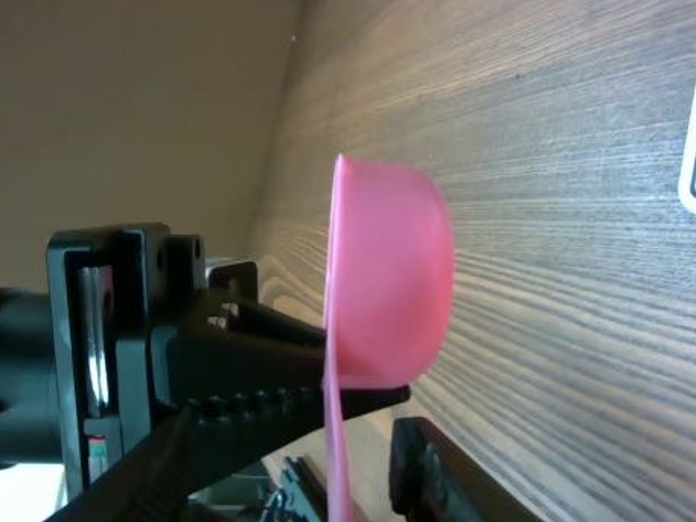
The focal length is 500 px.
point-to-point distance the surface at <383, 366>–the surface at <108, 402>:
0.076 m
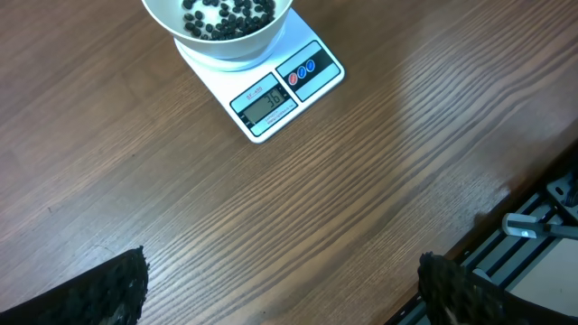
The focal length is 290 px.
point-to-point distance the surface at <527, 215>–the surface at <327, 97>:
0.281 m
